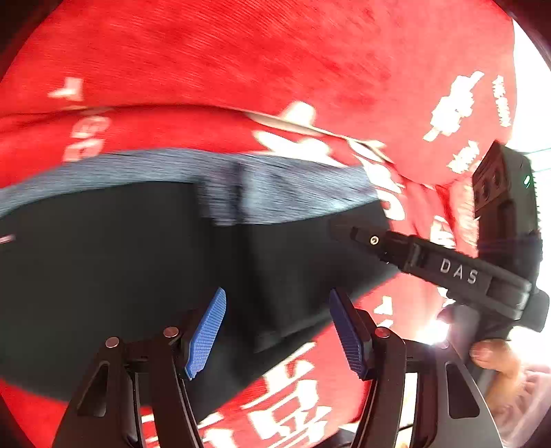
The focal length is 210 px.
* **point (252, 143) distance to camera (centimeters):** 25.6
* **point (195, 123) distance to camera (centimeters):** 21.3
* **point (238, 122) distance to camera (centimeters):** 24.4
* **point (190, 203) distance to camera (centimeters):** 18.7
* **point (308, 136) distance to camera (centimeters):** 31.0
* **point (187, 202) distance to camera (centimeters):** 18.6
